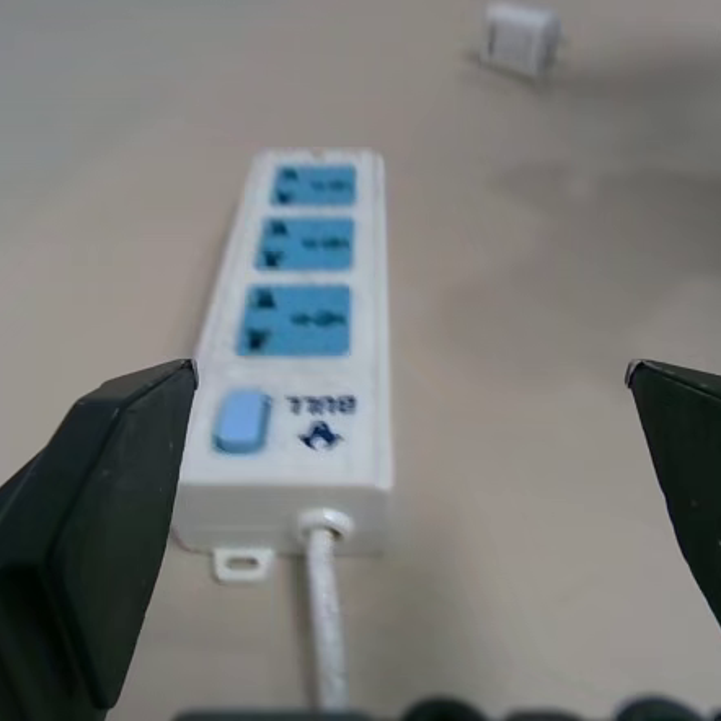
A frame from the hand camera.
(1) When pixel columns are numbered from the right, which object has the smaller column index, the white charger or the blue switch?
Solution: the white charger
(2) From the camera's angle, does the white charger head right if it's pushed at the blue switch?
Solution: no
(3) If the photo is trimmed a little at a time from the top, which of the white charger or the blue switch gets cut off first?
Solution: the white charger
(4) Were both items moved onto the same ray from the camera without changing their distances, which would be the occluded one, the white charger or the blue switch?
Solution: the white charger
(5) Moving straight at a fixed speed, which of the power strip or the white charger would take the camera more seconds to touch?
Solution: the white charger
(6) Could a hand that only just wraps around the blue switch manage to wrap around the white charger?
Solution: no
